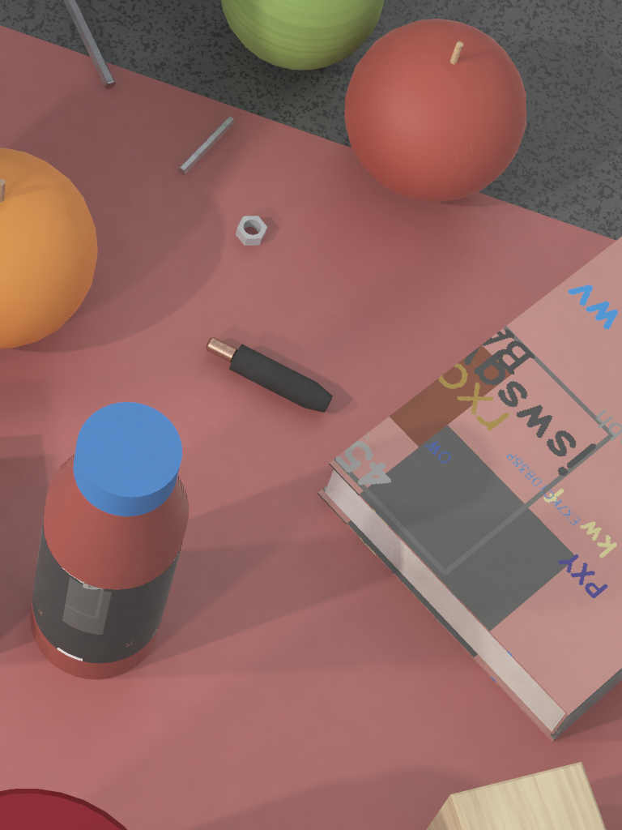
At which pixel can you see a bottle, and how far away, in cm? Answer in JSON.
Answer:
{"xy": [109, 543], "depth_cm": 66.3}

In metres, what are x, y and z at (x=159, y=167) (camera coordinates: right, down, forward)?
(-0.056, -0.091, 0.844)

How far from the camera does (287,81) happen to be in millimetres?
872

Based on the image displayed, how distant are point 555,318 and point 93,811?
0.289 metres

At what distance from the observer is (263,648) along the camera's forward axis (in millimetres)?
763

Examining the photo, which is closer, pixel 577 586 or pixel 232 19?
pixel 577 586

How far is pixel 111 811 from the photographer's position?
2.393ft

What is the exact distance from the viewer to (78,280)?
767mm

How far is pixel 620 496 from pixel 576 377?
47 millimetres

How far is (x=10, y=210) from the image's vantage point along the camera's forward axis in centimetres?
75.2

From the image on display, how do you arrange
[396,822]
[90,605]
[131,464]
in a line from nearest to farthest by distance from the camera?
[131,464] → [90,605] → [396,822]

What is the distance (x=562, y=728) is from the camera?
753 millimetres

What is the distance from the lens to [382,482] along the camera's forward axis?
771 mm

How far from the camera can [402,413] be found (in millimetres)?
785

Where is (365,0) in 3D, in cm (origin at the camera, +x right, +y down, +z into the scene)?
(2.0, -15.2, 83.9)

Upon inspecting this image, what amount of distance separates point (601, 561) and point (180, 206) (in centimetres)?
20.4

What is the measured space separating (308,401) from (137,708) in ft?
0.415

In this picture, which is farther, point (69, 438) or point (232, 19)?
point (232, 19)
